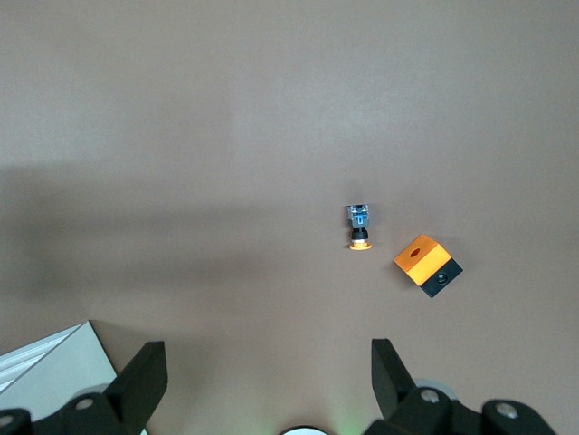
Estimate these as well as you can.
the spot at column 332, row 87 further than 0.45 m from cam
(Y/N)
Y
